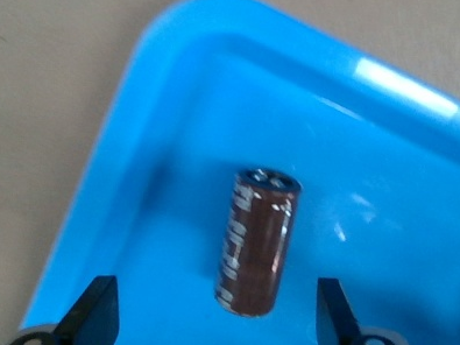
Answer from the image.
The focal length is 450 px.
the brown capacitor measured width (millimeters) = 28
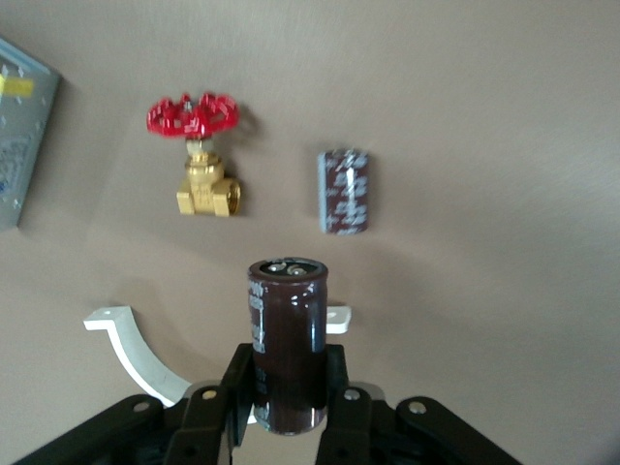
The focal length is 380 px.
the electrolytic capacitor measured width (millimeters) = 27
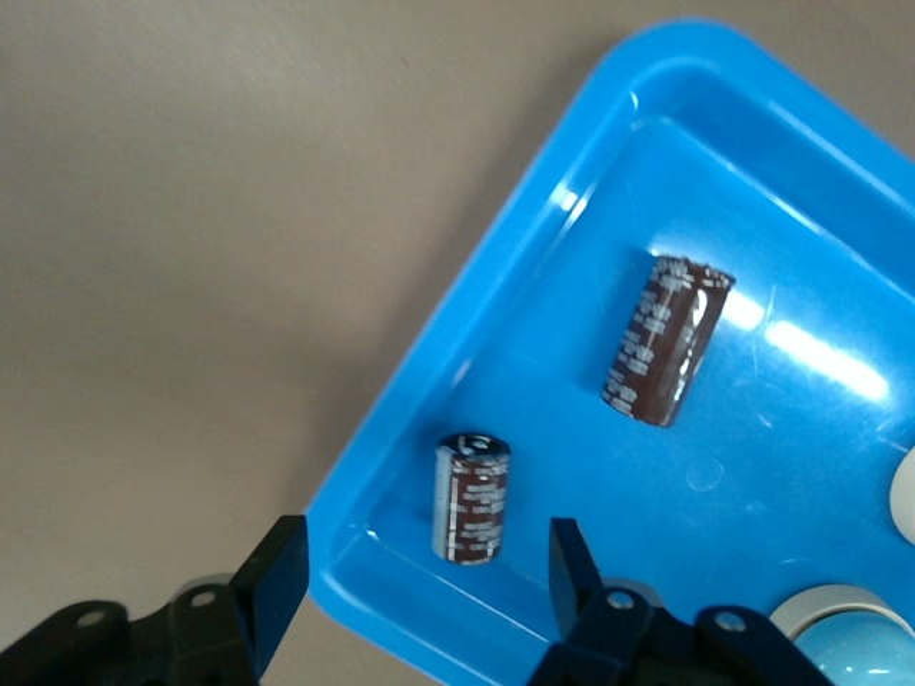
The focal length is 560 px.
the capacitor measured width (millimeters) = 28
